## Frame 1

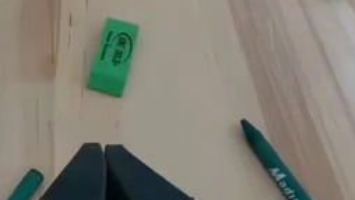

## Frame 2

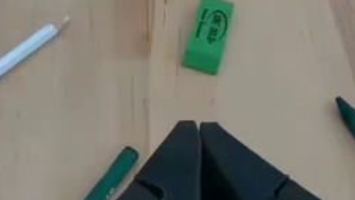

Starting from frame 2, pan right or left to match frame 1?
right
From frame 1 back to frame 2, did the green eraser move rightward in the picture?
yes
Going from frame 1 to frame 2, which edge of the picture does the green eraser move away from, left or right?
left
